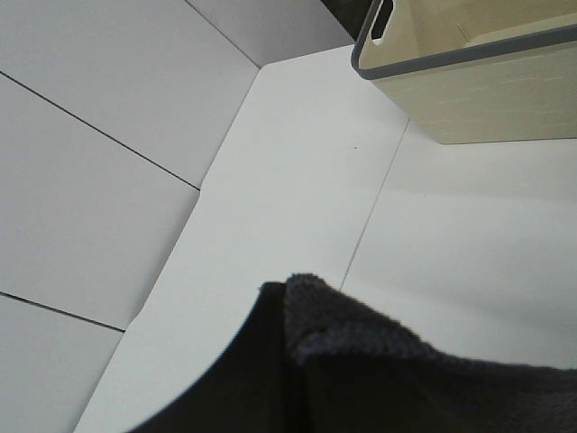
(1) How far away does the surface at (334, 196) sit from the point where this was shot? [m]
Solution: 0.838 m
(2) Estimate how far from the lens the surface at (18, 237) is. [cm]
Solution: 93.3 cm
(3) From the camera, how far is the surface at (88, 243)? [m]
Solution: 1.031 m
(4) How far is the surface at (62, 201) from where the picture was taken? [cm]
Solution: 98.6 cm
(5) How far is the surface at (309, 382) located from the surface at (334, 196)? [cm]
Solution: 77.0 cm
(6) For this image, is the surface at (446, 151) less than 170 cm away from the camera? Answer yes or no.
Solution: yes
